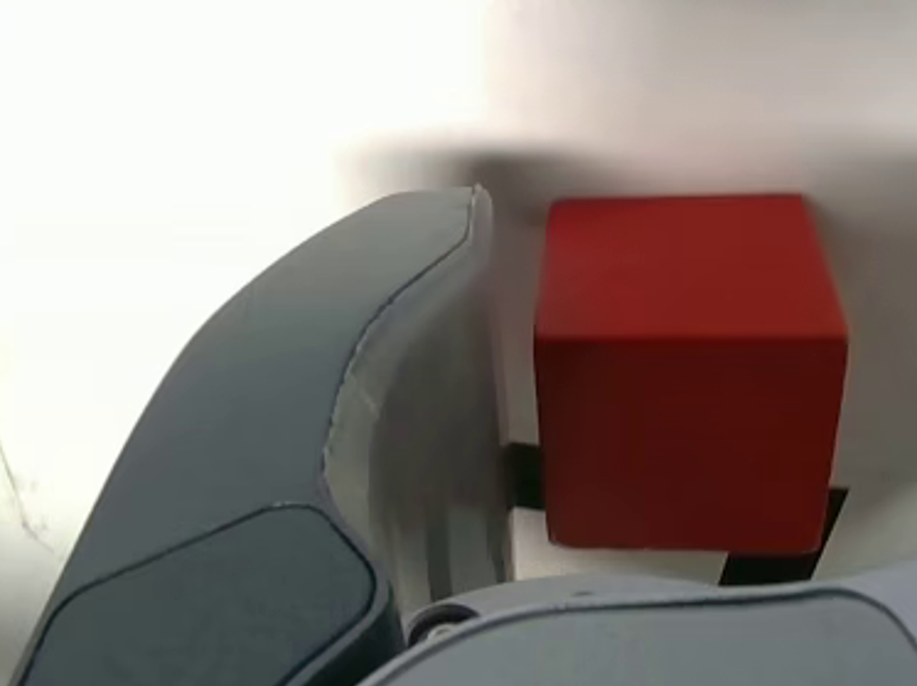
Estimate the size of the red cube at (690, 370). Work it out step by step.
True size ≈ 5.3 cm
Edge pixels: (690, 197), (690, 547)
Size in the image = 547 - 197 = 350 px
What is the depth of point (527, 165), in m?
0.156
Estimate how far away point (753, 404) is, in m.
0.122
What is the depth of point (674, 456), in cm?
12.6
